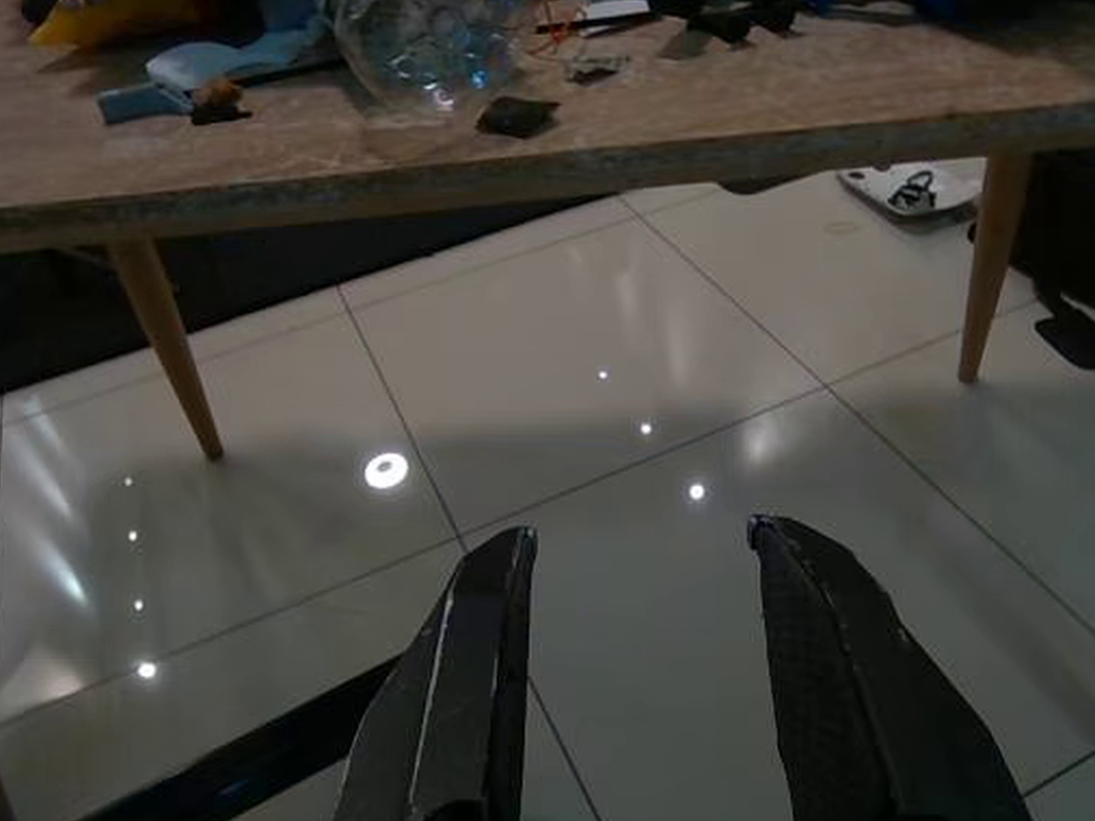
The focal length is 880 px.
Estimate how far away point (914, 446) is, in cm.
113.9
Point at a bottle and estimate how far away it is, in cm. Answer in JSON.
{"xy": [422, 1], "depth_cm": 33.3}
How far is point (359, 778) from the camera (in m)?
0.072
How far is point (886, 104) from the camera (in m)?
0.311
